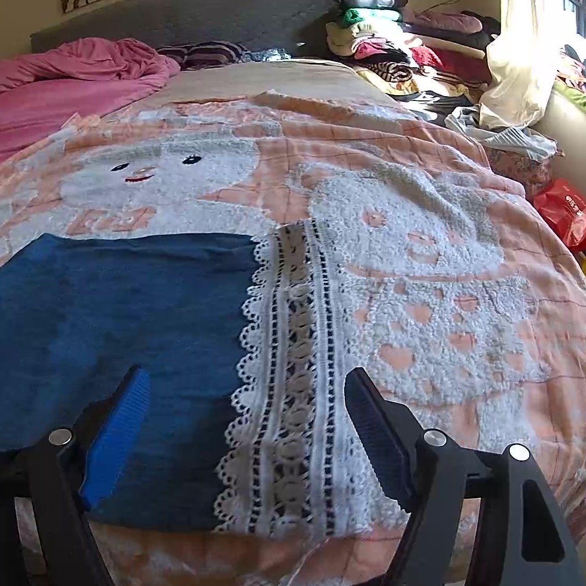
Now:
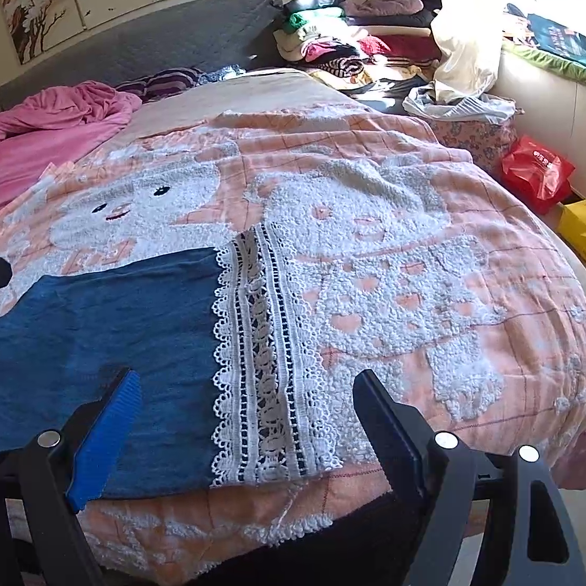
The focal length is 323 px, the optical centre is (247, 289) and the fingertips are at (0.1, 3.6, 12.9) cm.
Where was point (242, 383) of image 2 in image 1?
[267, 409]
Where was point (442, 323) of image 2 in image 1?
[493, 374]
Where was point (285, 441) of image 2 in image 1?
[309, 492]
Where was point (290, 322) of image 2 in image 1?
[337, 345]
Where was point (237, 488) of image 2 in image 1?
[244, 538]
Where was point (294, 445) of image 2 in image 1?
[325, 501]
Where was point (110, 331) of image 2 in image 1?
[110, 316]
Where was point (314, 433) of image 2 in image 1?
[352, 491]
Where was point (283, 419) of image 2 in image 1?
[309, 461]
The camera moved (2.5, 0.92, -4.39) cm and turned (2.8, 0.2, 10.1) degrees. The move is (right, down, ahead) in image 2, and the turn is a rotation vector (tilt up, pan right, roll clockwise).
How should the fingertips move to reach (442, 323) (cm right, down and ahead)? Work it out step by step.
In image 1: (493, 374)
Lens distortion: too large to triangulate
Depth by eye ≈ 19.9 cm
Right of the camera ≈ 13.9 cm
Down from the camera ≈ 2.4 cm
Offset = (right, down, depth) − fingertips = (13.9, 2.4, 19.9) − (0.1, 3.6, 12.9) = (13.8, -1.2, 7.0) cm
Between the fingers? no
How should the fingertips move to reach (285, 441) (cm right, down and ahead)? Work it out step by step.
In image 1: (309, 492)
Lens distortion: too large to triangulate
Depth by eye ≈ 15.5 cm
Right of the camera ≈ 2.0 cm
Down from the camera ≈ 8.0 cm
Offset = (right, down, depth) − fingertips = (2.0, 8.0, 15.5) − (0.1, 3.6, 12.9) = (1.9, 4.4, 2.6) cm
Between the fingers? no
